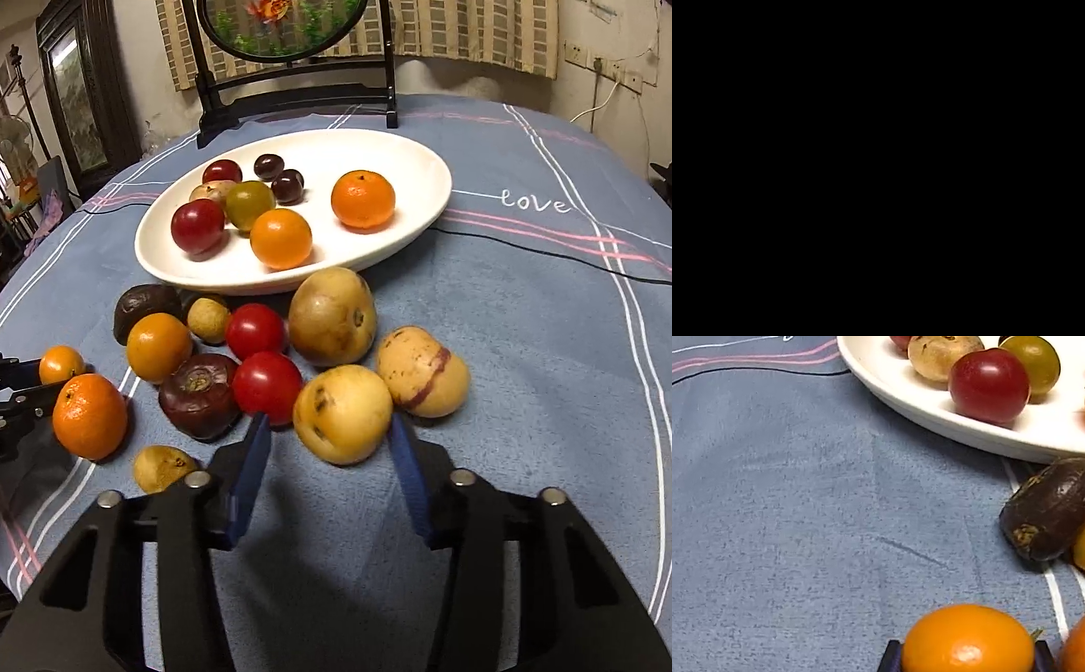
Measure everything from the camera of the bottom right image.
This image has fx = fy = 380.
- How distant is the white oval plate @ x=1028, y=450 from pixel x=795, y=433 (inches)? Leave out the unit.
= 4.8
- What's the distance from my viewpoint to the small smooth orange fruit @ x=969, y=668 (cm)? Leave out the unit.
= 9.1
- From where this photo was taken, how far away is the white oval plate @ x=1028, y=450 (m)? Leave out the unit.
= 0.155
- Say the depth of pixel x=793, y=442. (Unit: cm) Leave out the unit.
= 20.2
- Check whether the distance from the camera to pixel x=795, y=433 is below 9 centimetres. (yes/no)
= no
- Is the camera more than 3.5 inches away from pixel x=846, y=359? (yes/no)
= yes
